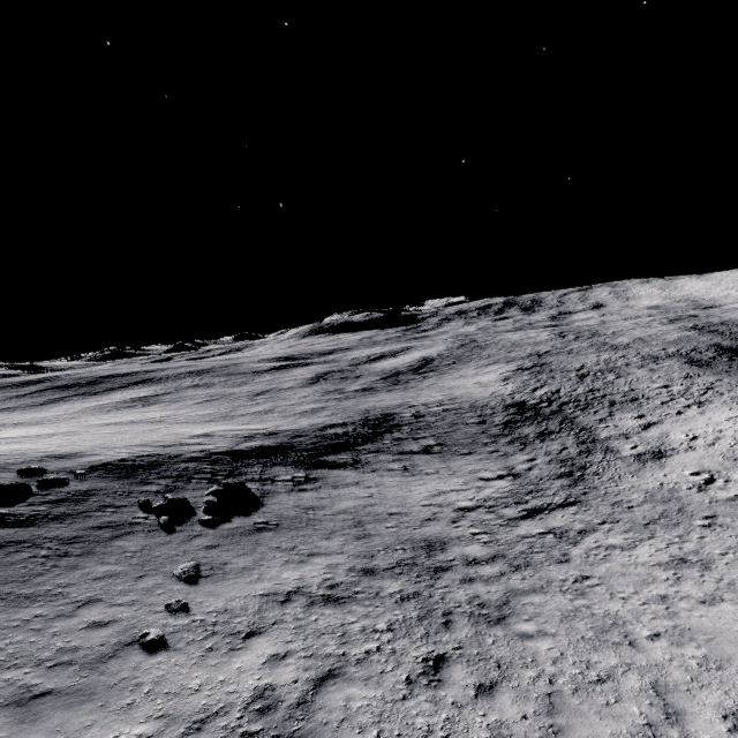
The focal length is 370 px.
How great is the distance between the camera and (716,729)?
6281 millimetres

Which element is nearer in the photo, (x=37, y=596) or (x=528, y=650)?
(x=528, y=650)

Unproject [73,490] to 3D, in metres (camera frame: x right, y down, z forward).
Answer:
(-12.76, 5.25, 15.91)

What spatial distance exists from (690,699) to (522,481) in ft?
45.6

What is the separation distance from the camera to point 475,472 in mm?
22094

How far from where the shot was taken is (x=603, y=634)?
8.75 m

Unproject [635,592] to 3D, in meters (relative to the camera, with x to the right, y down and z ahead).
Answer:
(7.69, 6.42, 10.62)

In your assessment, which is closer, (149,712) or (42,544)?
(149,712)

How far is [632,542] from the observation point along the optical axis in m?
13.6

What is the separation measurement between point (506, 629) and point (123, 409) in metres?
56.5

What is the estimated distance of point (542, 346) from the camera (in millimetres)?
65875

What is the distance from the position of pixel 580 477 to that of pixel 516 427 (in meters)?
9.85

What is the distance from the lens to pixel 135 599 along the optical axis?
30.4ft

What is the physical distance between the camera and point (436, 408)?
37344 mm

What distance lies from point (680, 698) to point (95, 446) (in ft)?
92.6

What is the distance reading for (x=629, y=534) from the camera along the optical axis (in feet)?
46.9

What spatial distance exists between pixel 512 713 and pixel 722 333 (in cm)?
6826

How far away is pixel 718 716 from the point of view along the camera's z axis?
6520 mm

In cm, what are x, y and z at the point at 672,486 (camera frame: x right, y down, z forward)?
(1499, 577, 1820)

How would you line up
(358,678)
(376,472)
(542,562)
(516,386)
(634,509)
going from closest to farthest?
(358,678)
(542,562)
(634,509)
(376,472)
(516,386)

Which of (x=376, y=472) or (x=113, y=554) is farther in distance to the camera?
(x=376, y=472)

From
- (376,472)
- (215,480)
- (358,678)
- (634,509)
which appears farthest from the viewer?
(376,472)

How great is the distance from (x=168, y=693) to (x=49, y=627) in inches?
143
